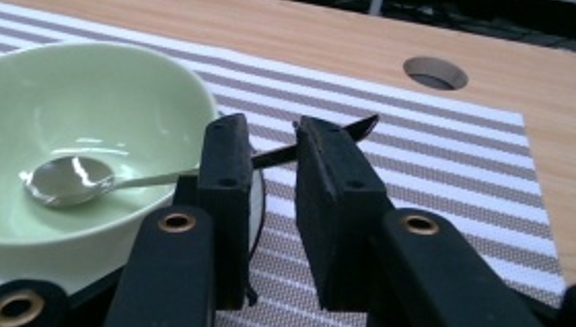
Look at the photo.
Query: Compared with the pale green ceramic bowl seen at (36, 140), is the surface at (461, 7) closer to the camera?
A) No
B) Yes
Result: A
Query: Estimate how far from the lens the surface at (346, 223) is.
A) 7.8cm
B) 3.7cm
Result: A
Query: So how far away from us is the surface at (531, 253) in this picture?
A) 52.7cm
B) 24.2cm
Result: B
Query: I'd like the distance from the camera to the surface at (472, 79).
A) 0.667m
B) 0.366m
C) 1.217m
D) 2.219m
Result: B
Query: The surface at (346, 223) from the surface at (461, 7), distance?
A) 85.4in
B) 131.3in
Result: A
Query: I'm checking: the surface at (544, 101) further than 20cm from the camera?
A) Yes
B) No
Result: A
